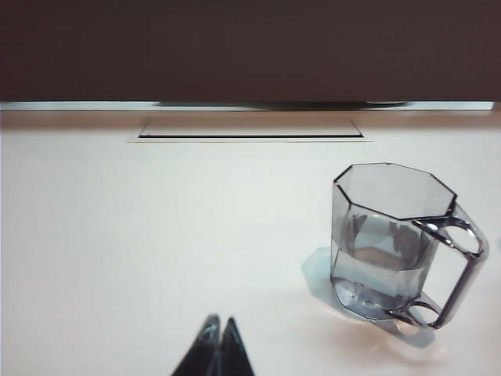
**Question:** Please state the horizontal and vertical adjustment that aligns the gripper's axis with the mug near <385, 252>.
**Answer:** 97mm to the right, then 80mm down

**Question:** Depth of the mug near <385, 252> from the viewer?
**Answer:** ~248mm

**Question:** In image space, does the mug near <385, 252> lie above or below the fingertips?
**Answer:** above

